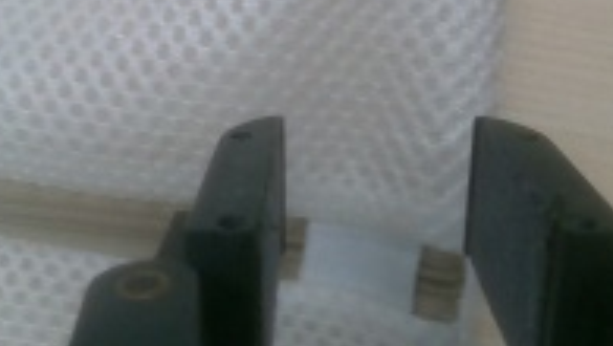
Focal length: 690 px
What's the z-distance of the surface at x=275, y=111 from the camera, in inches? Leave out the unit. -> 4.6
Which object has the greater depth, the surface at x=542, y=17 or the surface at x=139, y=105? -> surface at x=542, y=17
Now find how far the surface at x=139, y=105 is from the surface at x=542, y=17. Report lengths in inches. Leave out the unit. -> 3.3
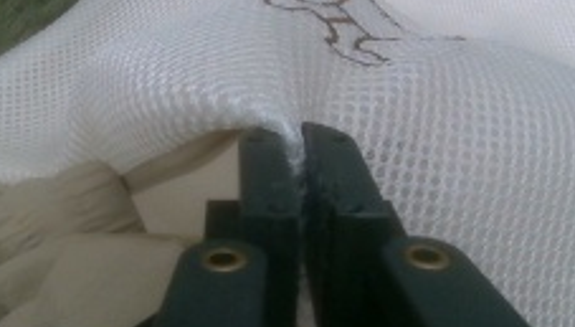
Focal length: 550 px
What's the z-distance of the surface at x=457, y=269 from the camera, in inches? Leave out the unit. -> 2.8
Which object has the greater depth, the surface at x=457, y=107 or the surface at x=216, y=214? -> surface at x=457, y=107
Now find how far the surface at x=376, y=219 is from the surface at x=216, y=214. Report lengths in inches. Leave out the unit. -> 1.0
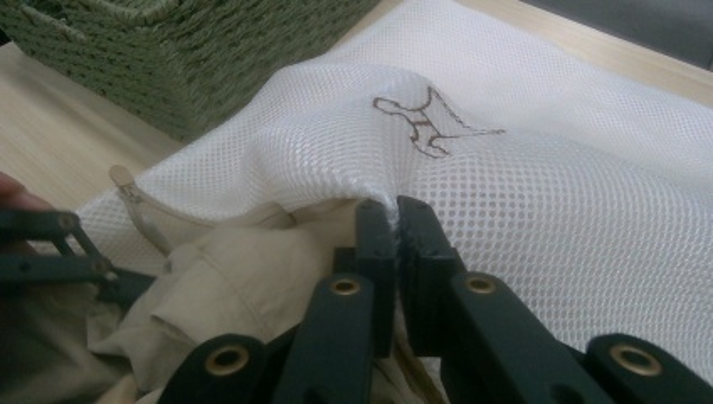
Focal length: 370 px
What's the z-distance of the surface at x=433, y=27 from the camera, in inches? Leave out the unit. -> 13.6
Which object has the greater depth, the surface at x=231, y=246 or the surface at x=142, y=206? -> surface at x=142, y=206
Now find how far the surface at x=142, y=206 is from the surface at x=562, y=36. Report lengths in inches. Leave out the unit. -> 16.6
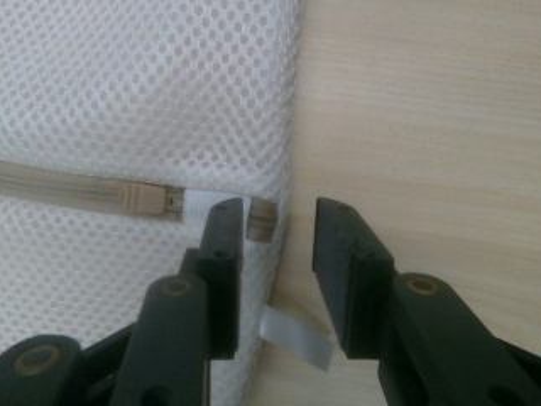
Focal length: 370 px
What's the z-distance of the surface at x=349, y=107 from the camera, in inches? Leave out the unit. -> 5.4
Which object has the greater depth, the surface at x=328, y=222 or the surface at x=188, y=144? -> surface at x=188, y=144
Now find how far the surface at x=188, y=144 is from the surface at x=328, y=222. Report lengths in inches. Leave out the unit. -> 2.0
